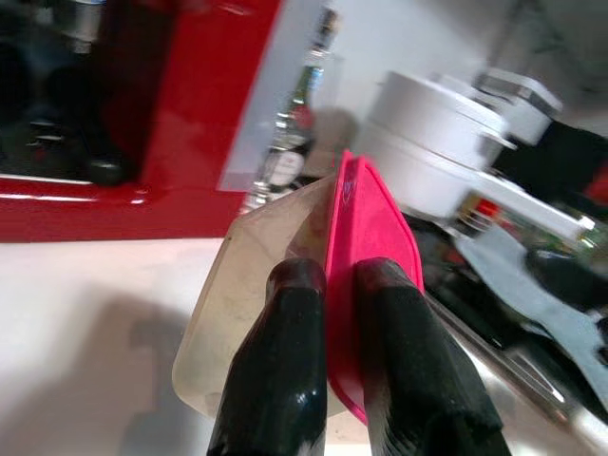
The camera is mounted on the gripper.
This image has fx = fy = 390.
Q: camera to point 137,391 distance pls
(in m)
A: ~0.215 meters
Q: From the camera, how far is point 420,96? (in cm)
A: ~50.7 centimeters
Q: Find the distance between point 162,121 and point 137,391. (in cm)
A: ~18.4 centimeters
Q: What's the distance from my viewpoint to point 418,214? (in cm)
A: ~57.7 centimeters
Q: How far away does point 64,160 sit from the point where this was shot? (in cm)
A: ~30.0 centimeters
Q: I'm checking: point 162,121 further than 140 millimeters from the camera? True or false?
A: True
